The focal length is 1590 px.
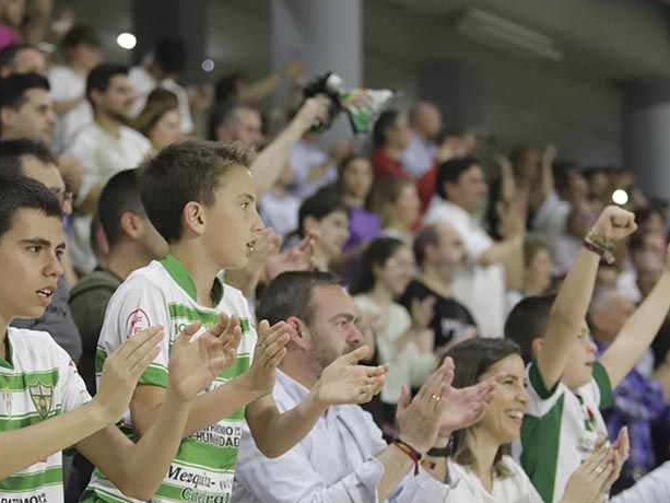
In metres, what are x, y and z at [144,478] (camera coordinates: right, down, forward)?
(-0.41, 0.49, 3.41)

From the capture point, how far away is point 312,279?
4563 mm

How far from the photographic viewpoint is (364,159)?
31.0 ft

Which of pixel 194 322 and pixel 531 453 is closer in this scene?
pixel 194 322

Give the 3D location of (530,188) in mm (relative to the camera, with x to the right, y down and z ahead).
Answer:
(1485, -476, 12227)

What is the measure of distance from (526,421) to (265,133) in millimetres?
6037

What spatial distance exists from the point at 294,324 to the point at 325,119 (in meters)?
1.90

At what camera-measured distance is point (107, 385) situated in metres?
3.13

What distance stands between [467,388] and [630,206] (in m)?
8.79

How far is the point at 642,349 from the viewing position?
605 centimetres

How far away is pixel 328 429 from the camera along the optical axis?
456cm

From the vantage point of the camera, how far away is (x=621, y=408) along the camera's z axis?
25.8 ft

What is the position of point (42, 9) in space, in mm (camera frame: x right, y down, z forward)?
(-1875, -1551, 10145)

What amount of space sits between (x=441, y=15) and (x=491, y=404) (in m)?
10.4

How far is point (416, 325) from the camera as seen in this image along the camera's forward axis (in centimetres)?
806

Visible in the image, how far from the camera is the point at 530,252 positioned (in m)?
9.75

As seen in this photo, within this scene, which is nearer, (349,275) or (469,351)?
(469,351)

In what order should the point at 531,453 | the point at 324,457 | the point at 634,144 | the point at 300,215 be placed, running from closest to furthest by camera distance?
the point at 324,457, the point at 531,453, the point at 300,215, the point at 634,144

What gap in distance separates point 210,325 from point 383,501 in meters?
0.69

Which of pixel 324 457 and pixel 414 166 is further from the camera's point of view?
pixel 414 166

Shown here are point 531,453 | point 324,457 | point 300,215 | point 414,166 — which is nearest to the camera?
point 324,457

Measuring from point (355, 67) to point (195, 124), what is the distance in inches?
66.3

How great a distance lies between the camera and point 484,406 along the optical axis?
163 inches
